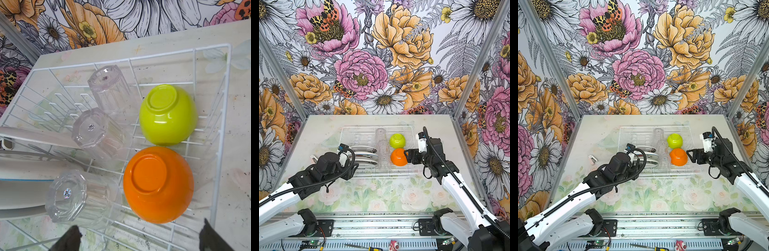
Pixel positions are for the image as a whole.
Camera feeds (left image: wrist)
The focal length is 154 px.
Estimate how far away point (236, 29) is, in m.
0.363
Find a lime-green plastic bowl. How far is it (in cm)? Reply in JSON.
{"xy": [166, 114], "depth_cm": 24.6}
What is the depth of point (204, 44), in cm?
37.8
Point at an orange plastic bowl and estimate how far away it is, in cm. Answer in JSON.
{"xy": [158, 185], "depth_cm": 20.6}
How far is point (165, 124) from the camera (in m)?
0.250
